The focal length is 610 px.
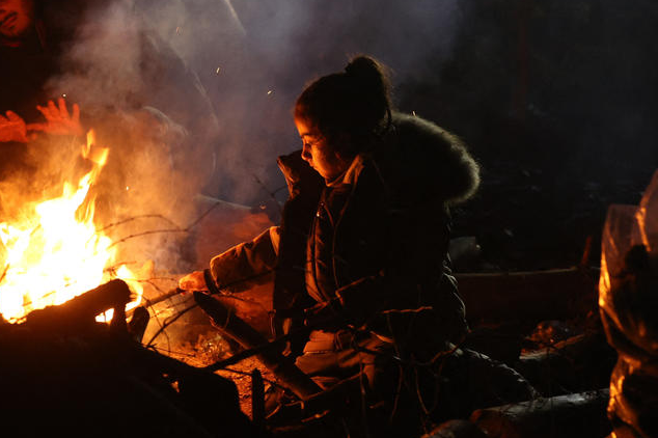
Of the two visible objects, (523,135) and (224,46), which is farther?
(523,135)

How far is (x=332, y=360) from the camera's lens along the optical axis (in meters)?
4.48

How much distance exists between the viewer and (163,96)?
8.50 meters

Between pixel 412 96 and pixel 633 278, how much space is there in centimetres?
1302

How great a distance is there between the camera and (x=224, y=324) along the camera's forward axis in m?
4.29

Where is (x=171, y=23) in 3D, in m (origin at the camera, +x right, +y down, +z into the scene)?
(-2.39, -2.95, 9.28)

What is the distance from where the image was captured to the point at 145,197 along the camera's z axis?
7.56 meters

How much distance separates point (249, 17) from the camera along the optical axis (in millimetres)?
10817

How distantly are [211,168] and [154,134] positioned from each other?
147cm

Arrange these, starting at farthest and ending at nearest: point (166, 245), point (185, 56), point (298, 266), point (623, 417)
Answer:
point (185, 56) → point (166, 245) → point (298, 266) → point (623, 417)

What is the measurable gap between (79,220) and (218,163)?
4515 mm

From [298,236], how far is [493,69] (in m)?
13.2

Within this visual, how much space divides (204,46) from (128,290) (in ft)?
24.9

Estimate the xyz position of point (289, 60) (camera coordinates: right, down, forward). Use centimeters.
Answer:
(-75, -286, 1135)

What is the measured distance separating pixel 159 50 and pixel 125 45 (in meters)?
0.52

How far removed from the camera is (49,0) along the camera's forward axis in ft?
24.2

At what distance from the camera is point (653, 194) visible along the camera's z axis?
2.71 meters

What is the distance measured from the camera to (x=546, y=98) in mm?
16749

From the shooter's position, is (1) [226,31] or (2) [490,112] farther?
(2) [490,112]

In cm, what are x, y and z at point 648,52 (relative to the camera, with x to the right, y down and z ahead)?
(833, -434, 1770)

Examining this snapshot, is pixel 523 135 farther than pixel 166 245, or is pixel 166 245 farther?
pixel 523 135

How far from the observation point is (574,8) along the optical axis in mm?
18039

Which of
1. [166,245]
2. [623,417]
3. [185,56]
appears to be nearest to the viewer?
[623,417]
